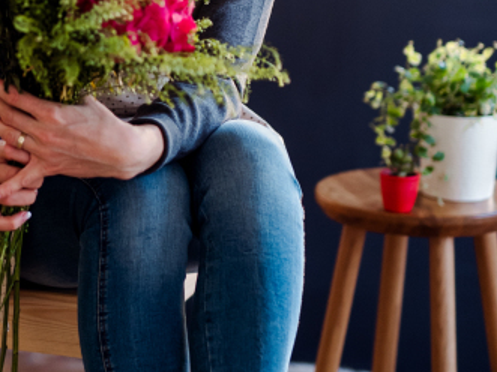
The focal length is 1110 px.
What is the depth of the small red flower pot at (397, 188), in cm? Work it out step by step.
Endpoints: (389, 169), (389, 212)
True size ≈ 7.2 cm
Size in the image = 212 − 169 = 43 px
Depth = focal length × true size ÷ size in the image = 1110 × 7.2 ÷ 43 = 185.9 cm
